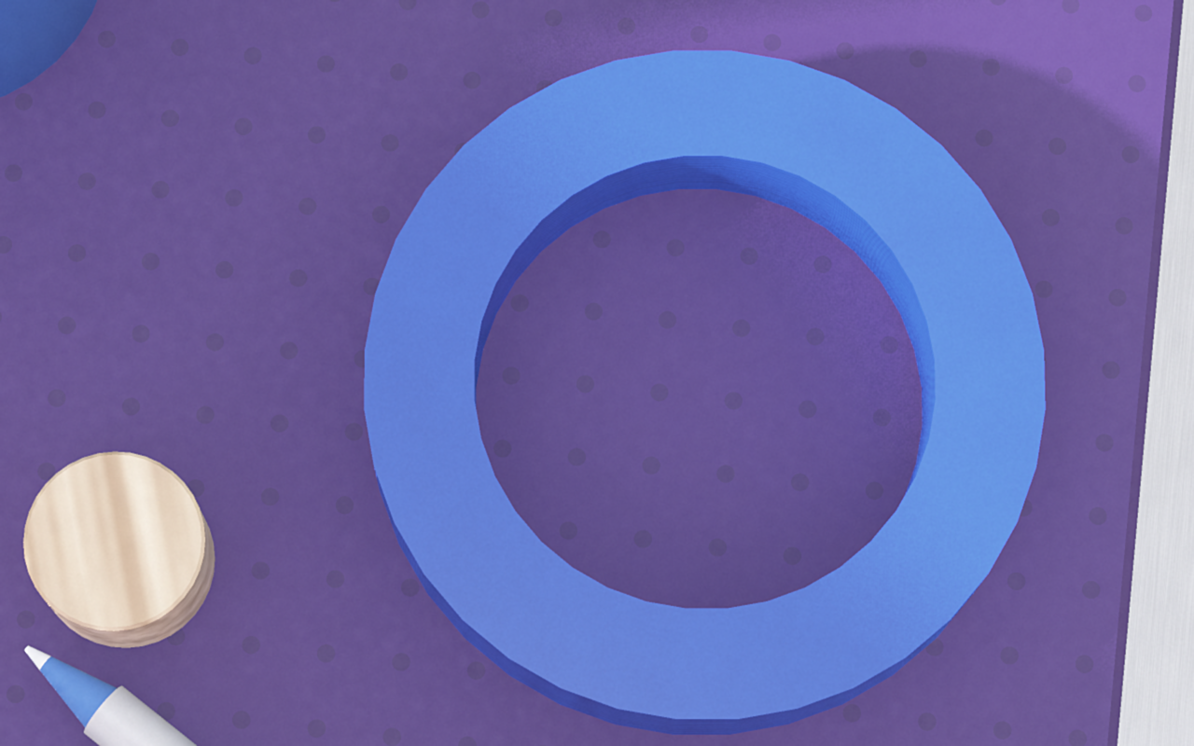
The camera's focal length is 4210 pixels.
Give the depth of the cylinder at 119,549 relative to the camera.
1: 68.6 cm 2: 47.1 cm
1: 68.6 cm
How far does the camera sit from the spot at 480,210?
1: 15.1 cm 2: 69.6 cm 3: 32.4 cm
2: 69.6 cm
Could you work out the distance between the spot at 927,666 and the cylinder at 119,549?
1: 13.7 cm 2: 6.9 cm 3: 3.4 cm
1: 13.7 cm
